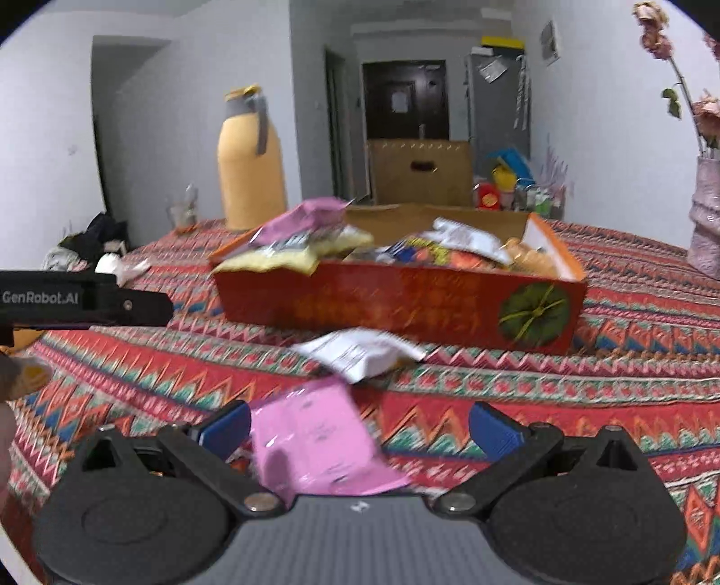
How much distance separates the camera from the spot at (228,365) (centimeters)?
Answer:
26.1 cm
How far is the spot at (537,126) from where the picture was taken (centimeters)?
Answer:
209.6 cm
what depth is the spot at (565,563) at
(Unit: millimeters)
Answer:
34 mm
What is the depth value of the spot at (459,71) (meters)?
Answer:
3.477 m
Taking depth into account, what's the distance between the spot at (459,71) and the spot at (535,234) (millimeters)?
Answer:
4731 mm
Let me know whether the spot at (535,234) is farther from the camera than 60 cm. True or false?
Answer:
false
